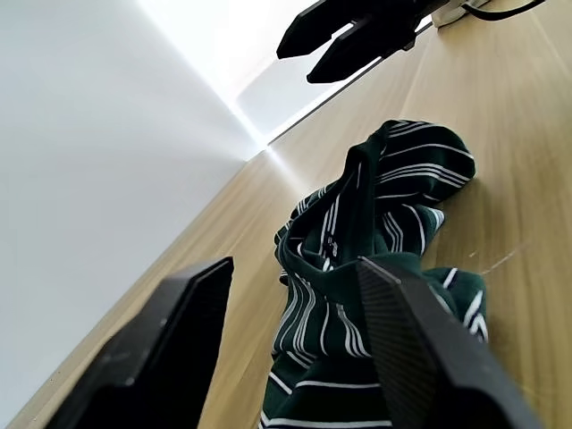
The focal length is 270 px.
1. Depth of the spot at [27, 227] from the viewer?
I'd say 564 mm.
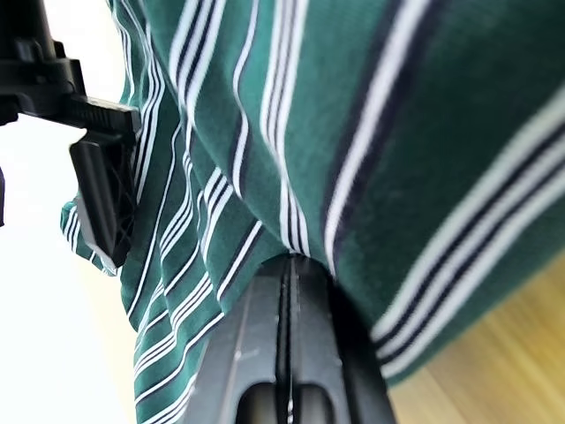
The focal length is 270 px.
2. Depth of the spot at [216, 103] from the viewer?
I'd say 82 mm.
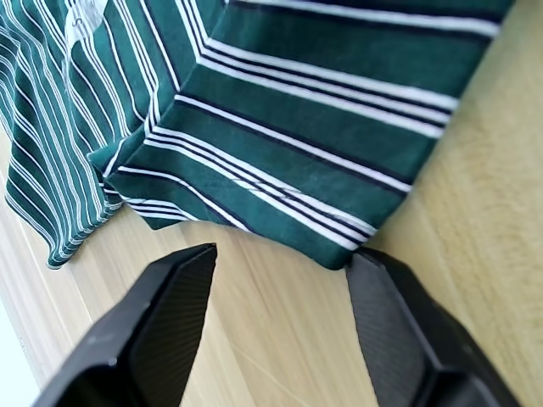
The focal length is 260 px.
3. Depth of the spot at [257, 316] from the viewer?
I'd say 134 mm.
